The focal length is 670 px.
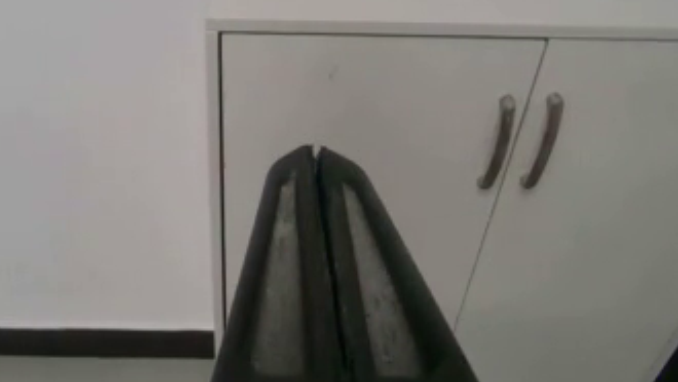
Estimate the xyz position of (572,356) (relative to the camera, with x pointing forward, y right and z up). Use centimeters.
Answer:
(83.5, 27.2, -19.6)

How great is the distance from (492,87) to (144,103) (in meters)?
0.485

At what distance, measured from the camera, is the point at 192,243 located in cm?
103.9

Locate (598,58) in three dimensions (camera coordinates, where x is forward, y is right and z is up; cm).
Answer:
(57.2, 20.6, 10.6)

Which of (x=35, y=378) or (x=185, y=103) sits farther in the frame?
(x=35, y=378)

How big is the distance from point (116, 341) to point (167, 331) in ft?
0.310

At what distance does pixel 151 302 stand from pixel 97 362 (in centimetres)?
16.8

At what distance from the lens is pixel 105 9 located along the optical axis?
78.8cm

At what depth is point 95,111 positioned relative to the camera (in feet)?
2.859

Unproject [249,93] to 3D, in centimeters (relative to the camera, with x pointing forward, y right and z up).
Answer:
(54.1, -7.3, 7.8)

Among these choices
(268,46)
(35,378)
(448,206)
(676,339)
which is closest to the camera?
(268,46)

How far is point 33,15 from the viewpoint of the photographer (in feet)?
2.569

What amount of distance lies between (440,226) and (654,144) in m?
0.199

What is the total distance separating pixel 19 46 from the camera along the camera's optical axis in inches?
31.67

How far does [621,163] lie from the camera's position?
2.123ft

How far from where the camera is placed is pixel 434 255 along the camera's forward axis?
0.695 metres

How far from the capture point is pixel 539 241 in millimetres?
700

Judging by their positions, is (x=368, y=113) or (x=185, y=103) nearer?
(x=368, y=113)

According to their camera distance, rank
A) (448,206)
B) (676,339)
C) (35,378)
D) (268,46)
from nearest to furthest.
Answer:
(268,46) < (448,206) < (676,339) < (35,378)

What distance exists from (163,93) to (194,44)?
0.102m

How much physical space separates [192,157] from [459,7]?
49.5 centimetres

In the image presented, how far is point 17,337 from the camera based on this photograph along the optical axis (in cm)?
112.1

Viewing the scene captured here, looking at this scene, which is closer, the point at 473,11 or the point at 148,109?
the point at 473,11
